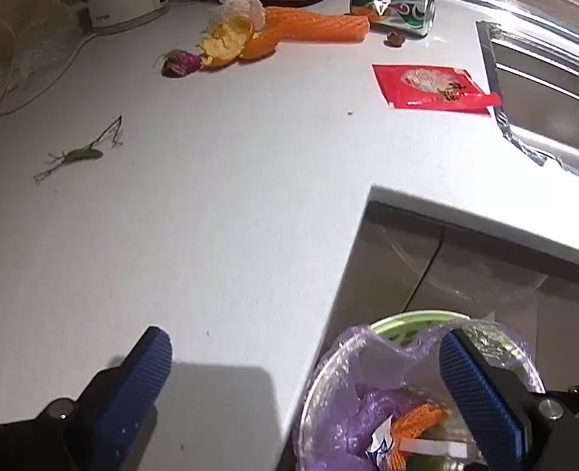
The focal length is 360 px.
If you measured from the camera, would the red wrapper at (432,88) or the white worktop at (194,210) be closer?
It's the white worktop.
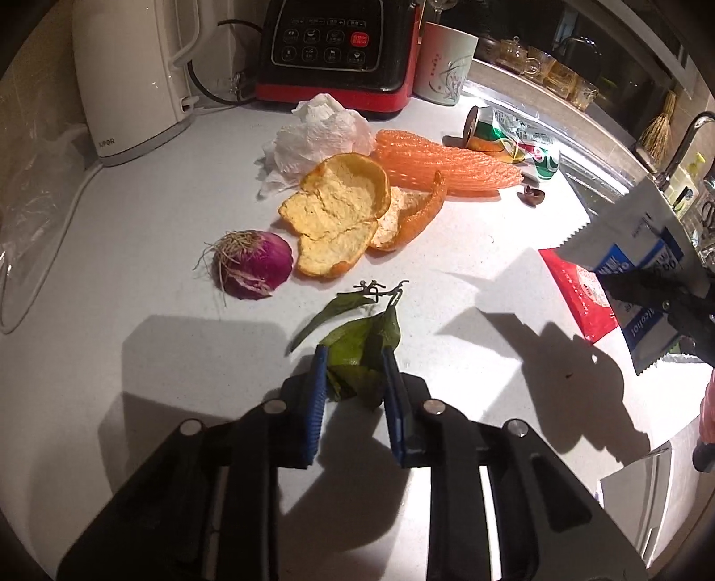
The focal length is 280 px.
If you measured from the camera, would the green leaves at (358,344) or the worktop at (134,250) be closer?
It's the green leaves.
